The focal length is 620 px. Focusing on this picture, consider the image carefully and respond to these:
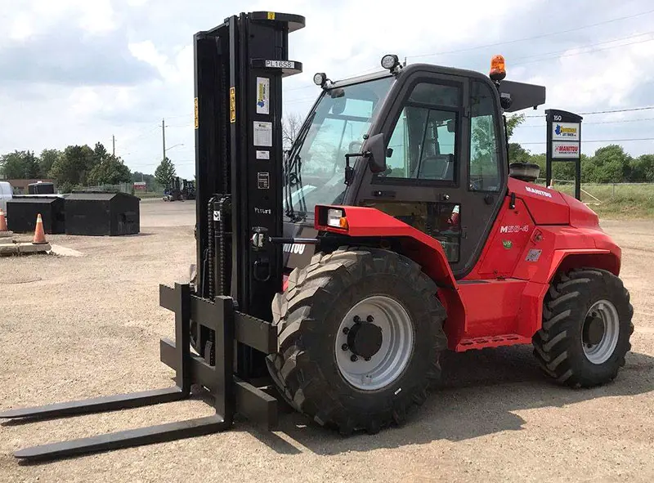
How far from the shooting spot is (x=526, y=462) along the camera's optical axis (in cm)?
386

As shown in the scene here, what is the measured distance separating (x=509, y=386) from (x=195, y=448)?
291 centimetres

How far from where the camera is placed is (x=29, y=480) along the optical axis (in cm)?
346

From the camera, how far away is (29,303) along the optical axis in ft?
29.0

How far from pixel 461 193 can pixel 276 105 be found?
170cm

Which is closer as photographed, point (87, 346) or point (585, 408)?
point (585, 408)

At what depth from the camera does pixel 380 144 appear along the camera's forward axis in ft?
14.6

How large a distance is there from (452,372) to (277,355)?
2.42 metres

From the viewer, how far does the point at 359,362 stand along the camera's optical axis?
4414 millimetres

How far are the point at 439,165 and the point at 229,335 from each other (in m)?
2.18

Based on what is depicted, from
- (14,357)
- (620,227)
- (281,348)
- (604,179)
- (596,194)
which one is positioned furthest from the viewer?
(604,179)

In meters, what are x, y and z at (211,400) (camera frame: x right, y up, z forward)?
(-0.90, -1.24, 4.83)

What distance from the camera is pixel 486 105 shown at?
533 centimetres

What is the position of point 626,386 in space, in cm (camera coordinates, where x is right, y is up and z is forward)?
(271, -132, 561)

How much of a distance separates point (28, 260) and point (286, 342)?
1134 cm

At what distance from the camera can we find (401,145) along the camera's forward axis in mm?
4832

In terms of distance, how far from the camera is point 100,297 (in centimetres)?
942

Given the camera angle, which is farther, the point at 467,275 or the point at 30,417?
the point at 467,275

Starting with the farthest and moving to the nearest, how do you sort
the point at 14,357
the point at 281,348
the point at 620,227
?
the point at 620,227
the point at 14,357
the point at 281,348

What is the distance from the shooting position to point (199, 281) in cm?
514

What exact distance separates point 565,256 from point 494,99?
1498 mm

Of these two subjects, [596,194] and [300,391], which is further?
[596,194]

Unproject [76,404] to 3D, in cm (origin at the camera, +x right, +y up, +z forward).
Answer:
(-184, -120, 455)
